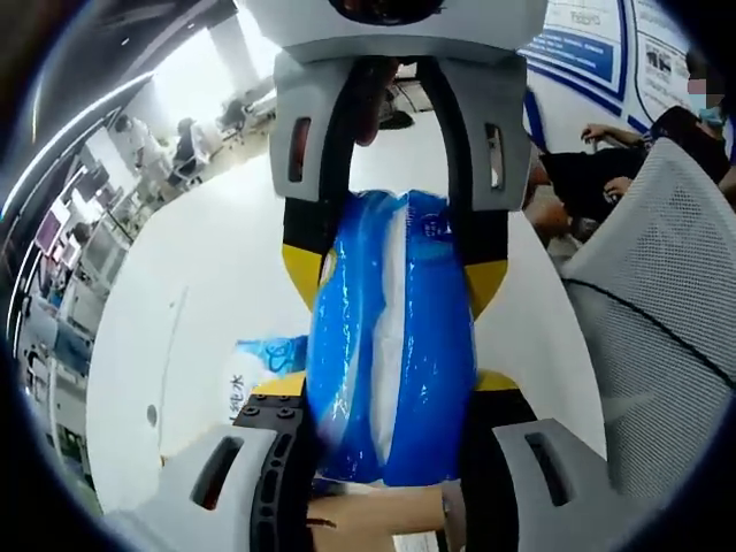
Query: depth of the spot at x=320, y=427
I need it in cm. Just the number.
Result: 7.0
Query: how far is the spot at x=320, y=427 from the spot at x=431, y=201 in real life
I need it in cm. Just the number.
Result: 10.8
Query: what is distance of the spot at x=557, y=139 to the camera
I need it in cm. Just the number.
Result: 125.7
Query: So how much further back is the spot at x=252, y=130 than the spot at x=243, y=298, then? I need it in cm. Just the number.
Result: 306.4
Query: Nearer to camera: the spot at x=519, y=312, or the spot at x=391, y=435?
Result: spot at x=391, y=435
Query: Based on this photo, what's the distance between the spot at x=557, y=139 and the spot at x=391, y=435? I need it in cm. Just the number.
Result: 203.6
Query: How far does the spot at x=431, y=201 lie from the point of view of this shot? I need it in cm. Just the number.
Result: 11.4
Query: I want to know how far the spot at x=519, y=312 is from the spot at x=252, y=130. I need it in cm. Just the number.
Result: 461.3
